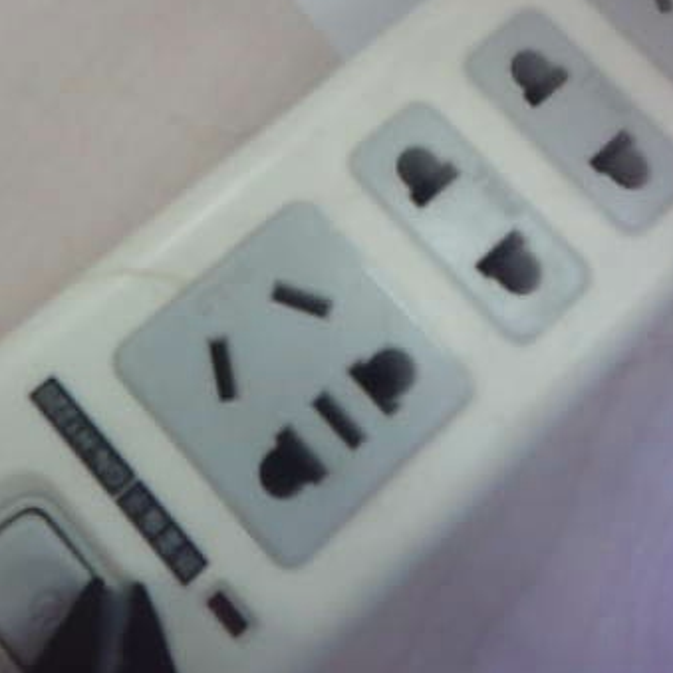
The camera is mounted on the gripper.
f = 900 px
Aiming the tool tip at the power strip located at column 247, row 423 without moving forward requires 14 mm to the right and 6 mm up.
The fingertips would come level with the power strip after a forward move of 21 mm.
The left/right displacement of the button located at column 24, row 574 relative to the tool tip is 11 mm to the left.
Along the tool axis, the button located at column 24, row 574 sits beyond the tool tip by 6 mm.
